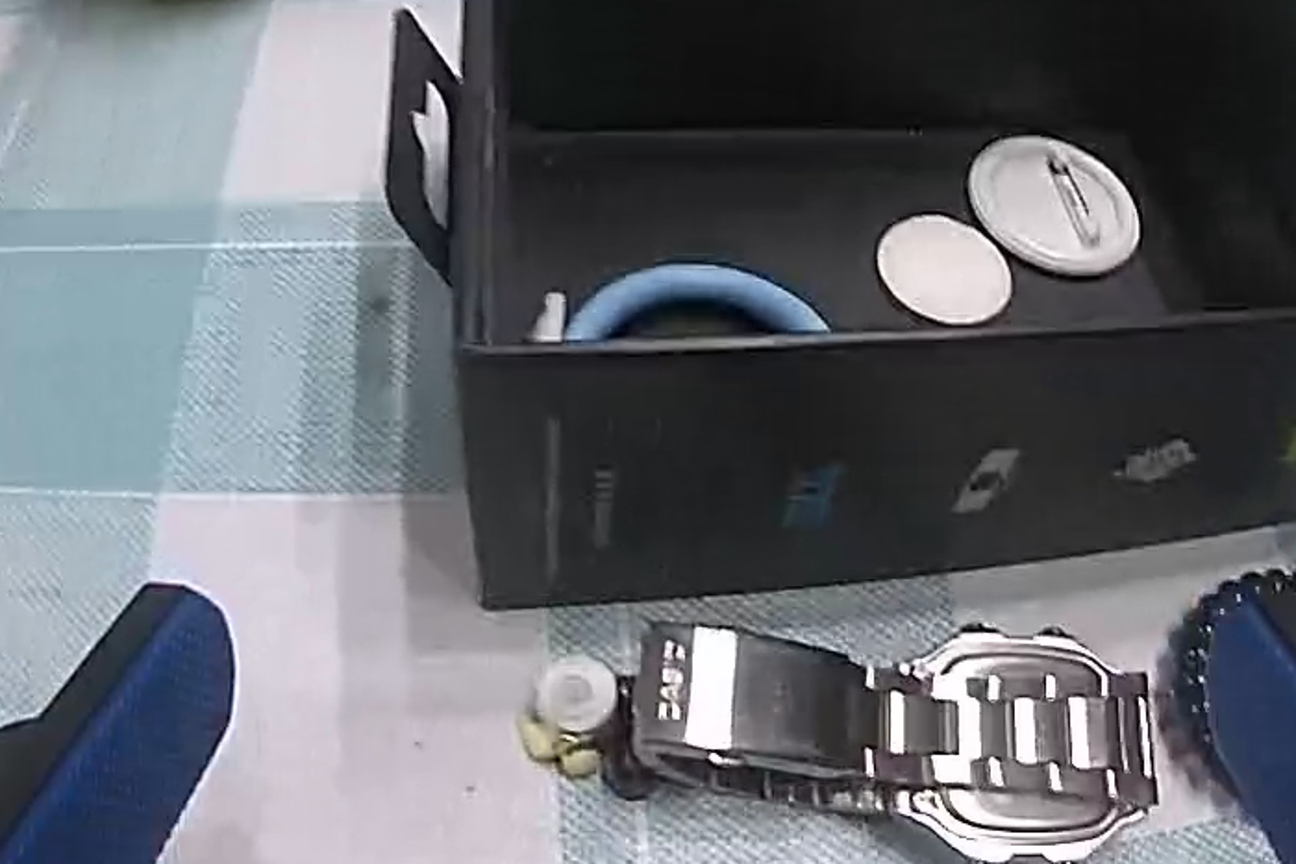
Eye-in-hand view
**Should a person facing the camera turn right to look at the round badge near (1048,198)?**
no

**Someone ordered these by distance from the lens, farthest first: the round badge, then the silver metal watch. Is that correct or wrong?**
correct

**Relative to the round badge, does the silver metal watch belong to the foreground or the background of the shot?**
the foreground

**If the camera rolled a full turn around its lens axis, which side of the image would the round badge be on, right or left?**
right

